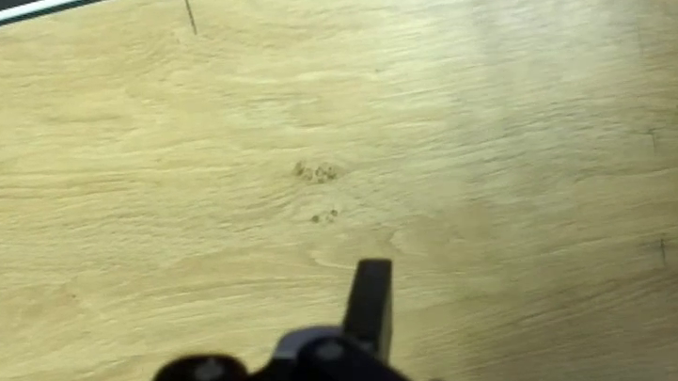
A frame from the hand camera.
3D distance between the point at [543, 275] and the point at [310, 254] (millimetres) = 137
the point at [543, 275] depth estimate (millimetres) = 384
the point at [355, 74] distance from lens (millimetres) = 385
camera depth of the point at [257, 32] (millimetres) = 393
farther item, the point at [539, 153] vs the point at [180, 214] = point at [180, 214]
the point at [310, 254] camera range (millimetres) = 415
the point at [501, 149] / the point at [539, 153] distance (millimetres) = 21
the point at [501, 149] range from camera (millimetres) = 374
